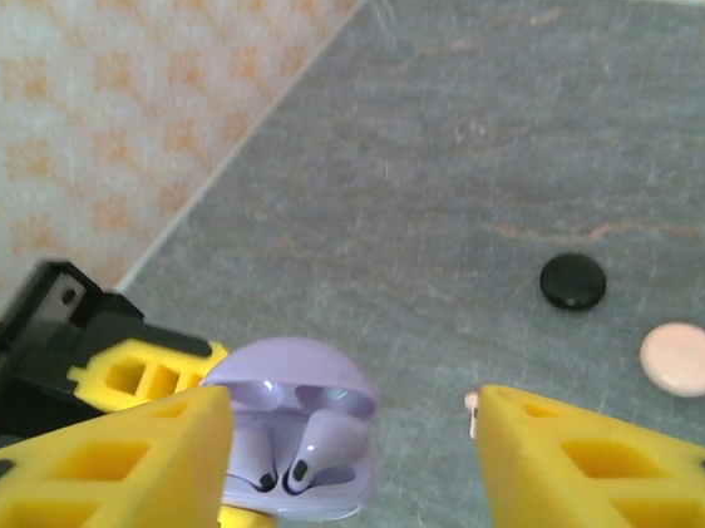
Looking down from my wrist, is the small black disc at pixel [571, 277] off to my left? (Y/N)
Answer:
N
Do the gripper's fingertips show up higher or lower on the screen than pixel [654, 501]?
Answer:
higher
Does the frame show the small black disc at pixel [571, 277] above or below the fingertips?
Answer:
above
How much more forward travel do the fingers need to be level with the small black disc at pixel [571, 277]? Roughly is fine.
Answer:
10 inches
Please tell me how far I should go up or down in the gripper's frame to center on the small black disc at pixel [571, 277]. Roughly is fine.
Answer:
5 inches down
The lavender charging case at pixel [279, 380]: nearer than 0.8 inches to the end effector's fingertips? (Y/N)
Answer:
N
